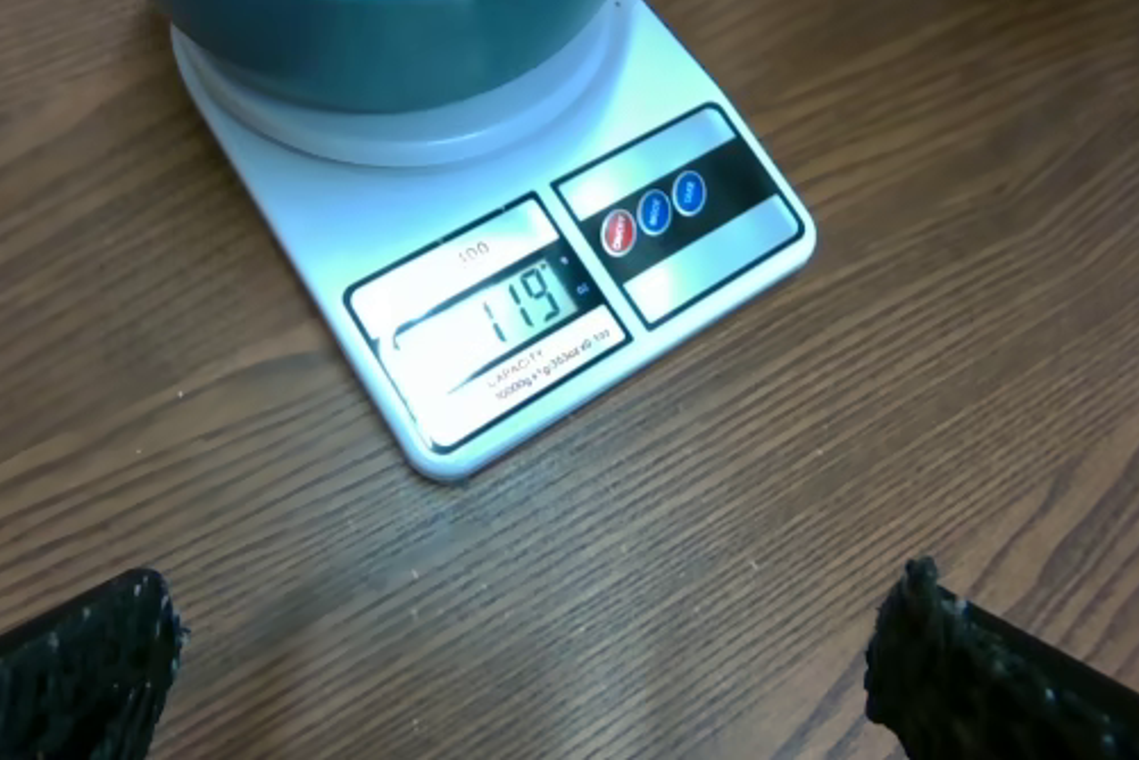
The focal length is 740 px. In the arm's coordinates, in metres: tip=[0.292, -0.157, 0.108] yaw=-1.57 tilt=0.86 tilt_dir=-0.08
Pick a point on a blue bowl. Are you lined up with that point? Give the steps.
Blue bowl: at (342, 46)
Spot straight below the gripper: (495, 638)
Gap right in the picture ≈ -0.043 m
Gap up in the picture ≈ 0.121 m
Picture right, in the arm's axes = (cos(yaw), sin(yaw)) = (cos(-1.57), sin(-1.57)) = (0.001, -1.000)
Picture up, in the arm's axes = (-sin(yaw), cos(yaw)) = (1.000, 0.001)
Move = gap right · picture right + gap up · picture up = -0.043 · (0.001, -1.000) + 0.121 · (1.000, 0.001) = (0.121, 0.043) m
New position = tip + move = (0.292, -0.157) + (0.121, 0.043) = (0.413, -0.114) m
Distance to move = √(0.121² + 0.043²) = 0.128 m
Lined up (within 0.02 m)? 0.128 ≥ 0.02, so no
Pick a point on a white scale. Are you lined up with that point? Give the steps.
White scale: at (528, 228)
Spot straight below the gripper: (495, 638)
Gap right in the picture ≈ 0.005 m
Gap up in the picture ≈ 0.117 m
Picture right, in the arm's axes = (cos(yaw), sin(yaw)) = (cos(-1.57), sin(-1.57)) = (0.001, -1.000)
Picture up, in the arm's axes = (-sin(yaw), cos(yaw)) = (1.000, 0.001)
Move = gap right · picture right + gap up · picture up = 0.005 · (0.001, -1.000) + 0.117 · (1.000, 0.001) = (0.117, -0.005) m
New position = tip + move = (0.292, -0.157) + (0.117, -0.005) = (0.409, -0.162) m
Distance to move = √(0.117² + (-0.005)²) = 0.117 m
Lined up (within 0.02 m)? 0.117 ≥ 0.02, so no
